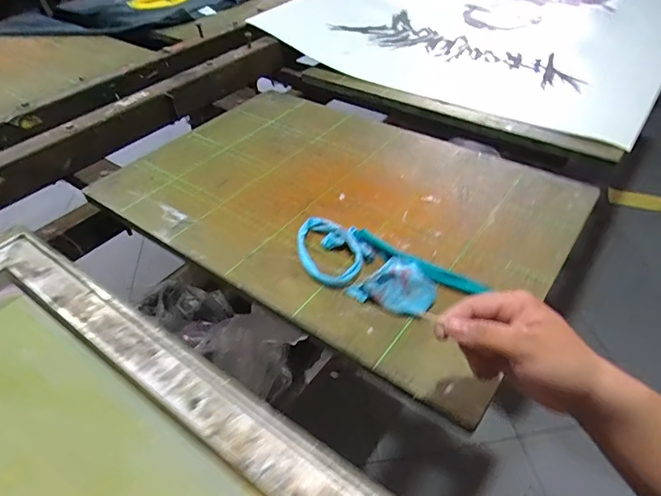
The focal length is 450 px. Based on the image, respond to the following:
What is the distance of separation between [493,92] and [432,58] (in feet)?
0.472

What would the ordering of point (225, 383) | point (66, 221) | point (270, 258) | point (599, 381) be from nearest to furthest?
point (599, 381), point (225, 383), point (270, 258), point (66, 221)

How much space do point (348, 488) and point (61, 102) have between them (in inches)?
30.12

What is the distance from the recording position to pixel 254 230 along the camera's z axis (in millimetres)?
570

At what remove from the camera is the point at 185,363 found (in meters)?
0.391

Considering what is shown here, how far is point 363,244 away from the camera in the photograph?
51.3 centimetres

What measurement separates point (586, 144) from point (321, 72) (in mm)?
514

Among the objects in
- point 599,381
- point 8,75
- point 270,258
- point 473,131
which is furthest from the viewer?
point 8,75

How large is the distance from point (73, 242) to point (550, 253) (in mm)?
663

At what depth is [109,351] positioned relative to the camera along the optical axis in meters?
0.400

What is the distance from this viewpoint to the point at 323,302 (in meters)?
0.475

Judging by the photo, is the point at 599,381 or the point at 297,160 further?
the point at 297,160

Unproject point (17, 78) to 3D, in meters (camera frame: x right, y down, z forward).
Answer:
(-0.597, -0.324, 0.870)

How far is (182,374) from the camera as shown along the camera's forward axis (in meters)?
0.382

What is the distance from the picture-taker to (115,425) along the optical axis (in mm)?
377

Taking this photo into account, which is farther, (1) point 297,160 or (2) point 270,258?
(1) point 297,160

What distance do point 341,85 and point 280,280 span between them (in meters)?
0.528

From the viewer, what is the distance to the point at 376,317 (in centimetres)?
46.0

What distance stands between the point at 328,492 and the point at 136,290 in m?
1.147

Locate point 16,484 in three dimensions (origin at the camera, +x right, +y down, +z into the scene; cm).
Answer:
(-24.2, 18.2, 34.9)

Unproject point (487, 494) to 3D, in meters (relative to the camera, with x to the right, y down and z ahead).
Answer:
(0.410, 0.642, 1.170)

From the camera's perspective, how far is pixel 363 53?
106.2cm
